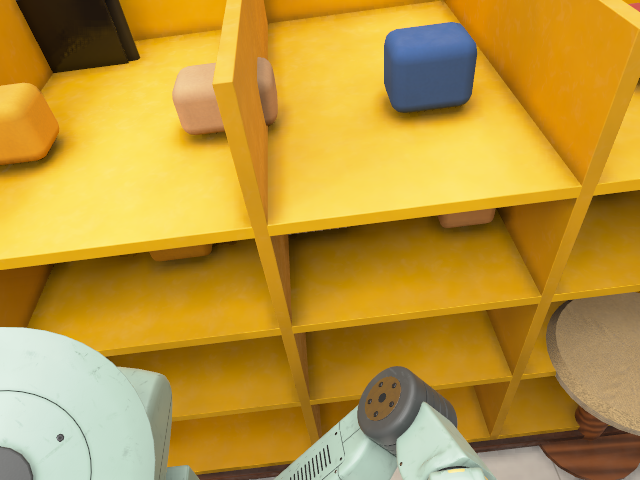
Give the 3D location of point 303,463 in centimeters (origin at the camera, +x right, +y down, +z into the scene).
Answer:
(-2.2, 29.5, 63.5)

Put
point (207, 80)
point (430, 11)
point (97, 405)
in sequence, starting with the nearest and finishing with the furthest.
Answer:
point (97, 405), point (207, 80), point (430, 11)

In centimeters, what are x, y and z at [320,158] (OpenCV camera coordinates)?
(0.1, -17.0, 100.3)

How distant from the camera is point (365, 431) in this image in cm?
57.1

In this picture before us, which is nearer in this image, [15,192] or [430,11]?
[15,192]

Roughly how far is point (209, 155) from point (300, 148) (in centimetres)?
20.0

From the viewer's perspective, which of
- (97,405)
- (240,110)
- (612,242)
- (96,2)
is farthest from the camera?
(96,2)

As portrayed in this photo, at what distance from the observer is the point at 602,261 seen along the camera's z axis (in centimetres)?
114.3

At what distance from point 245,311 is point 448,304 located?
0.47 meters

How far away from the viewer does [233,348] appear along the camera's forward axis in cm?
149.9

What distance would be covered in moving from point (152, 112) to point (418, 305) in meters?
0.81

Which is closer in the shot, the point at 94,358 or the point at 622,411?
the point at 94,358

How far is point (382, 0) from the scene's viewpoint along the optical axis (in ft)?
5.03

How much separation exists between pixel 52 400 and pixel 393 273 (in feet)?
2.90

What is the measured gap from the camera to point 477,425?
1665 mm

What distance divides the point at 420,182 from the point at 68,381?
69.1 cm

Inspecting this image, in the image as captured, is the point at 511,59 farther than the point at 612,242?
No

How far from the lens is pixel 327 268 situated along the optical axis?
121.4 centimetres

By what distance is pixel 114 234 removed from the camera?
35.34 inches

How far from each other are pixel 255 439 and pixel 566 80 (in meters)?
1.47

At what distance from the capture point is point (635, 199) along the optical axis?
127.8cm

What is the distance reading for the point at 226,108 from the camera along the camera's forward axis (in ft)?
2.31

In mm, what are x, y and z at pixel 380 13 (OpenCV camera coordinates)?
(191, -716, 1521)
